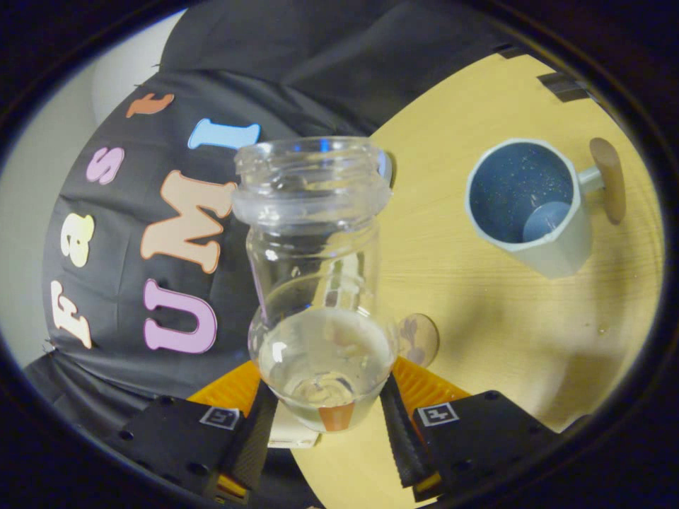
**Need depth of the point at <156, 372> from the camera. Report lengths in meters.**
Roughly 0.539 meters from the viewpoint.

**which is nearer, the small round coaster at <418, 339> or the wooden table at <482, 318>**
The wooden table.

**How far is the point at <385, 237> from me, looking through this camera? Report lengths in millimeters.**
Estimated at 416 millimeters.

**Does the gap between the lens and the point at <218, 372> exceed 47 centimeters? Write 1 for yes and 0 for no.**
1

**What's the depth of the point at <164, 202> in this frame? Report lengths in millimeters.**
About 623 millimeters from the camera.

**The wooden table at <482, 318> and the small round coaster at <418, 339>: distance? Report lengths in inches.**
3.7 inches

